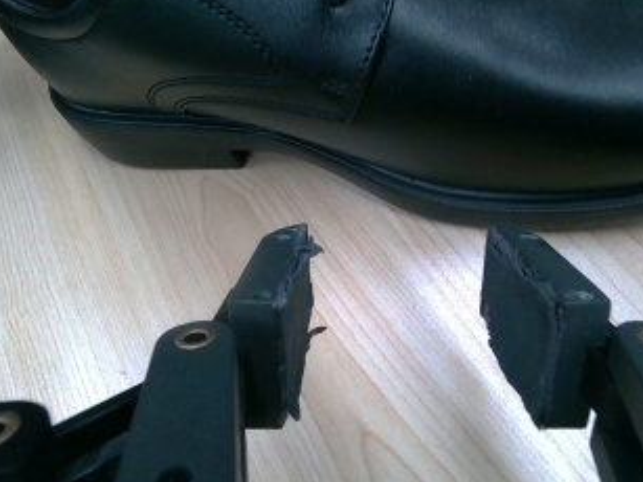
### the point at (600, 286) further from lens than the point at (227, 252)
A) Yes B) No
B) No

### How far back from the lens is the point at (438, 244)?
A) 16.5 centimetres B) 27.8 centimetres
A) 16.5 centimetres

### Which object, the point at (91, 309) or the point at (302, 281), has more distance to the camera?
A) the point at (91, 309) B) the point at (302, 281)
A) the point at (91, 309)

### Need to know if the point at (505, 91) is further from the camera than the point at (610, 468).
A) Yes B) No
A) Yes

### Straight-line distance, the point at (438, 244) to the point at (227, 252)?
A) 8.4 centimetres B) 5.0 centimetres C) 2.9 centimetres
A) 8.4 centimetres

